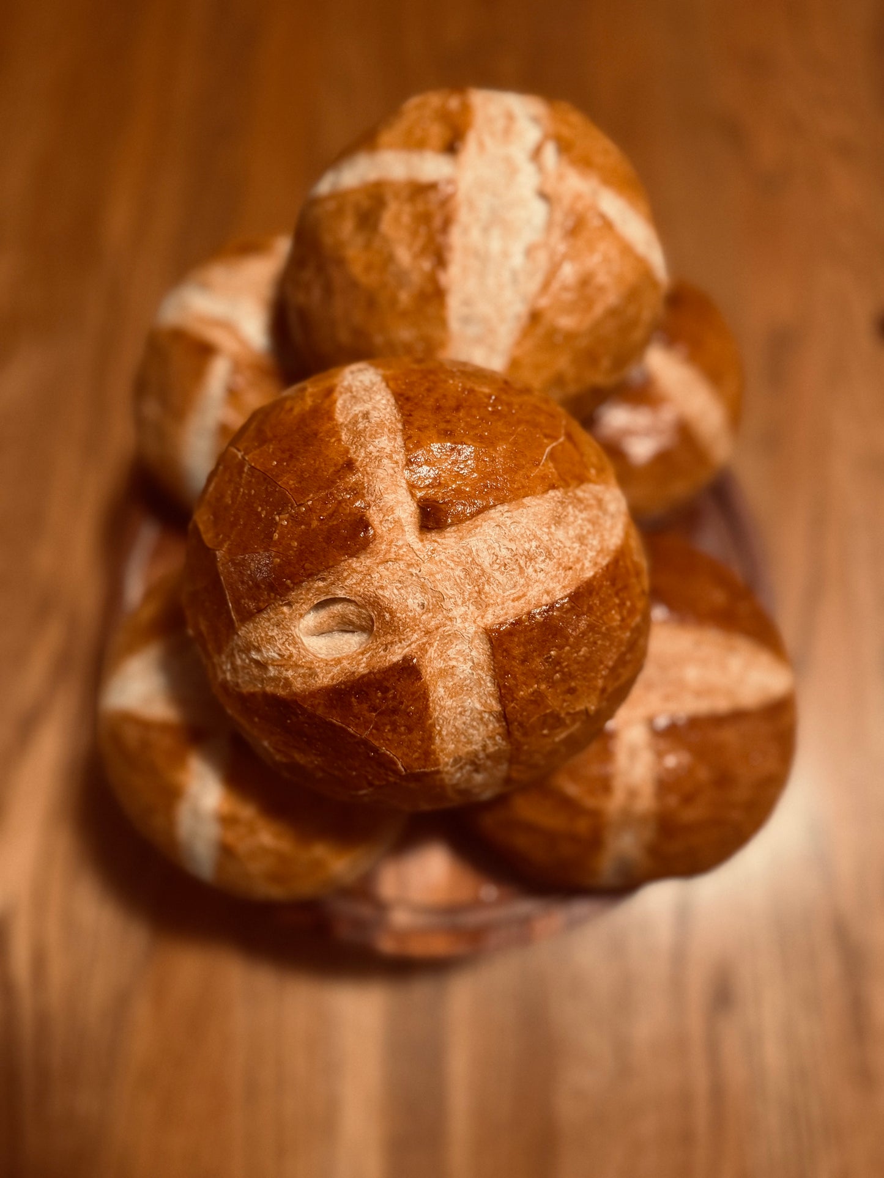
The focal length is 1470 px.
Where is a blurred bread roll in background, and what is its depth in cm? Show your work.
Location: (478, 245)
Edge pixels: (297, 238), (661, 252)
Size in the image = sqrt((661 - 297)**2 + (252 - 238)**2) = 364 px
True size ~ 9.2 cm
Depth = focal length * true size / size in the image = 1470 * 9.2 / 364 = 37.2 cm
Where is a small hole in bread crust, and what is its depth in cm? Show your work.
Location: (336, 627)
Edge pixels: (298, 633), (374, 621)
Size in the image = sqrt((374 - 298)**2 + (633 - 621)**2) = 77 px
True size ~ 1.7 cm
Depth = focal length * true size / size in the image = 1470 * 1.7 / 77 = 32.5 cm
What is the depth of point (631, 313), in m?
0.380
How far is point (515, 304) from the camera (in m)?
0.366
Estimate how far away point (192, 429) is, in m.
0.433
